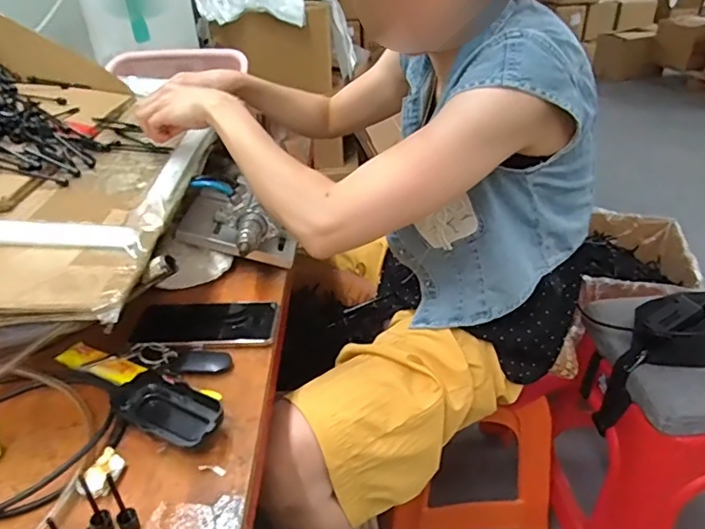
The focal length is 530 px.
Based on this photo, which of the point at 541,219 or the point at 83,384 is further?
the point at 541,219

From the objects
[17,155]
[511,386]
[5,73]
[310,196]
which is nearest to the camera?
[310,196]

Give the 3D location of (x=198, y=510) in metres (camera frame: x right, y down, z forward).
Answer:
(-0.123, 0.197, 0.424)

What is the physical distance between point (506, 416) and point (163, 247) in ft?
2.065

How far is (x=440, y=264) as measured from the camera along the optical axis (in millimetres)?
741

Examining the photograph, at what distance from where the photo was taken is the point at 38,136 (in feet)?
2.277

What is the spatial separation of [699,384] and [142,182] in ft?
2.741

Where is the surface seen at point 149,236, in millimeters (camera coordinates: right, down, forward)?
(-214, -29, 559)

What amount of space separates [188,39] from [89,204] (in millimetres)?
1925

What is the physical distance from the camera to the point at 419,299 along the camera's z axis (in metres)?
0.818

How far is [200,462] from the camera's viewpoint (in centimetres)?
46.1

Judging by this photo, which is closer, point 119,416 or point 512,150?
point 119,416

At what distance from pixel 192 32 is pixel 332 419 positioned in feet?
7.001

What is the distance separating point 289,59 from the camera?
1953 mm

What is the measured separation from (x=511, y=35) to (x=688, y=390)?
583mm

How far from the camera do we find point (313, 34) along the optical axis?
6.279 feet

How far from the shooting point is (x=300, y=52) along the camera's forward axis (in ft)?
6.361

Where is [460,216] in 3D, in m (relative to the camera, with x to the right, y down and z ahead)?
(0.140, -0.062, 0.683)

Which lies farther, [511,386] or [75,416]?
[511,386]

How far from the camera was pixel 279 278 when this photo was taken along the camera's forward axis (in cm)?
70.7

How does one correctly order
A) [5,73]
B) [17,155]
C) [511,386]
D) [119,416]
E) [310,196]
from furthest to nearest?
[5,73], [511,386], [17,155], [310,196], [119,416]

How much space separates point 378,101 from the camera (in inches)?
35.84

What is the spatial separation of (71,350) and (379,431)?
0.359 metres
